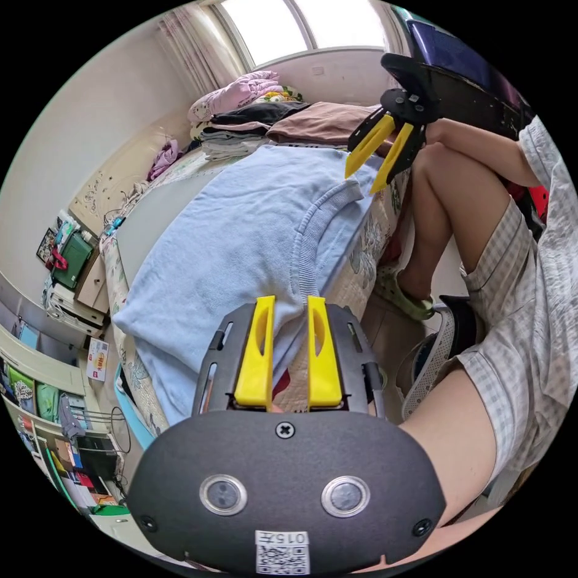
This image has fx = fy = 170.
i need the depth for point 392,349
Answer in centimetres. 59.6
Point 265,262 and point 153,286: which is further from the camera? point 153,286
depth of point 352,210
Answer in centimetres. 26.2
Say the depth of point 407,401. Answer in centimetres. 32.8
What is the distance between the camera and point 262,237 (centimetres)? 22.7
